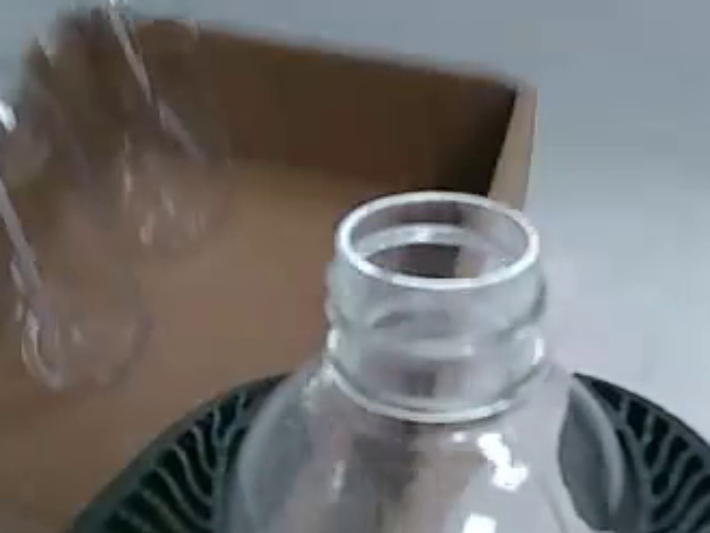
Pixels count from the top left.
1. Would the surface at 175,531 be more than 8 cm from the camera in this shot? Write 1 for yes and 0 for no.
1
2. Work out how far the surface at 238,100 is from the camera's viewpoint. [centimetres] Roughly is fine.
Around 36 cm.
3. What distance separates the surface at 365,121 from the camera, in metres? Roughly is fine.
Around 0.37 m.
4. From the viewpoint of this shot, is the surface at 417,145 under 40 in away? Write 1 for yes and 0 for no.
1
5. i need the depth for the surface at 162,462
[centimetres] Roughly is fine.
Around 11 cm.
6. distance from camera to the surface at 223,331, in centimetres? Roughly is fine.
Around 34 cm.
